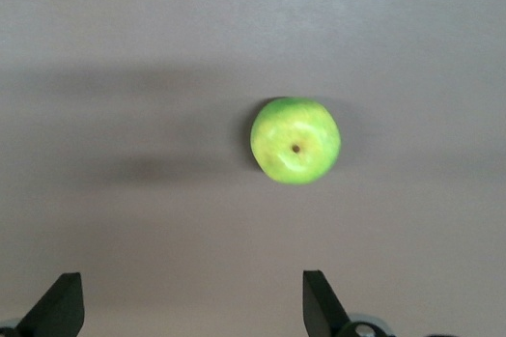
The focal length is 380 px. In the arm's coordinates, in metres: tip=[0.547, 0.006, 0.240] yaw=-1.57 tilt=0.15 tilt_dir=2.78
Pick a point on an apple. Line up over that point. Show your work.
Apple: pixel (295, 133)
Where the gripper would land: (216, 142)
Offset right in the image ~ 0.071 m
Offset up in the image ~ 0.024 m
Image right, in the arm's axes = (cos(yaw), sin(yaw)) = (cos(-1.57), sin(-1.57)) = (0.001, -1.000)
Image up, in the arm's axes = (-sin(yaw), cos(yaw)) = (1.000, 0.001)
Move = offset right * image right + offset up * image up = 0.071 * (0.001, -1.000) + 0.024 * (1.000, 0.001) = (0.024, -0.071) m
New position = tip + move = (0.547, 0.006) + (0.024, -0.071) = (0.571, -0.065) m
Distance to move = sqrt(0.024**2 + (-0.071)**2) = 0.075 m
Lined up before moving (within 0.02 m)? 0.075 >= 0.02, so no
